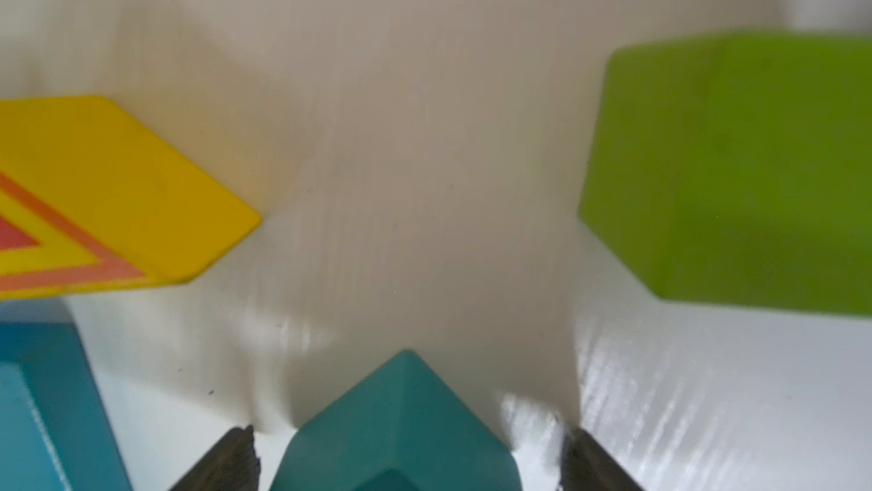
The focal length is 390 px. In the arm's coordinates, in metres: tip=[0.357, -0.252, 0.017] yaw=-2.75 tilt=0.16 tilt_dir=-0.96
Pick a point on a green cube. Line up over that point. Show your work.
Green cube: at (770, 170)
Where the gripper would land: (409, 449)
Offset right in the picture ≈ 0.041 m
Offset up in the picture ≈ 0.070 m
Picture right, in the arm's axes = (cos(yaw), sin(yaw)) = (cos(-2.75), sin(-2.75)) = (-0.924, -0.382)
Picture up, in the arm's axes = (-sin(yaw), cos(yaw)) = (0.382, -0.924)
Move = offset right · picture right + offset up · picture up = 0.041 · (-0.924, -0.382) + 0.070 · (0.382, -0.924) = (-0.011, -0.080) m
Goal = tip + move = (0.357, -0.252) + (-0.011, -0.080) = (0.346, -0.332) m
Distance to move = √((-0.011)² + (-0.080)²) = 0.081 m
Already lined up (within 0.02 m)? 0.081 ≥ 0.02, so no
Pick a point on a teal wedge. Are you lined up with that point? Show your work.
Teal wedge: at (393, 461)
Where the gripper would land: (409, 449)
Offset right in the picture ≈ -0.002 m
Offset up in the picture ≈ 0.021 m (measured in the arm's xy plane; from this camera angle, the point appears below the landing spot)
Picture right, in the arm's axes = (cos(yaw), sin(yaw)) = (cos(-2.75), sin(-2.75)) = (-0.924, -0.382)
Picture up, in the arm's axes = (-sin(yaw), cos(yaw)) = (0.382, -0.924)
Move = offset right · picture right + offset up · picture up = -0.002 · (-0.924, -0.382) + 0.021 · (0.382, -0.924) = (0.010, -0.019) m
Goal = tip + move = (0.357, -0.252) + (0.010, -0.019) = (0.367, -0.271) m
Distance to move = √(0.010² + (-0.019)²) = 0.021 m
Lined up (within 0.02 m)? 0.021 ≥ 0.02, so no
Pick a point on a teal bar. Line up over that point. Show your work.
Teal bar: at (14, 423)
Where the gripper would land: (409, 449)
Offset right in the picture ≈ -0.089 m
Offset up in the picture ≈ 0.012 m
Picture right, in the arm's axes = (cos(yaw), sin(yaw)) = (cos(-2.75), sin(-2.75)) = (-0.924, -0.382)
Picture up, in the arm's axes = (-sin(yaw), cos(yaw)) = (0.382, -0.924)
Move = offset right · picture right + offset up · picture up = -0.089 · (-0.924, -0.382) + 0.012 · (0.382, -0.924) = (0.087, 0.023) m
Goal = tip + move = (0.357, -0.252) + (0.087, 0.023) = (0.444, -0.229) m
Distance to move = √(0.087² + 0.023²) = 0.090 m
Already lined up (within 0.02 m)? 0.090 ≥ 0.02, so no
